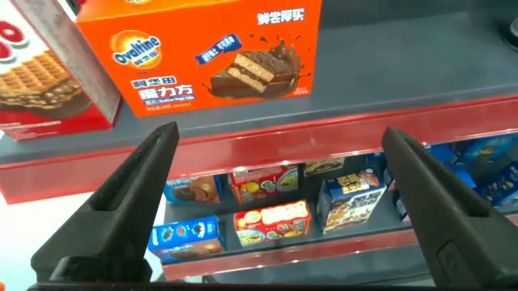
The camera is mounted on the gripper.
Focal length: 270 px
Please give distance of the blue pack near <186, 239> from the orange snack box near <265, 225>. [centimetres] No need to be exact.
15 centimetres
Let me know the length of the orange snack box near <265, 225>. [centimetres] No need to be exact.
14 centimetres
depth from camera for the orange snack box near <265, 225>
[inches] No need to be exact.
20 inches
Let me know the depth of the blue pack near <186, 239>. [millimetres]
496 millimetres
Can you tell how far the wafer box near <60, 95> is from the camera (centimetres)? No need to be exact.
20 centimetres
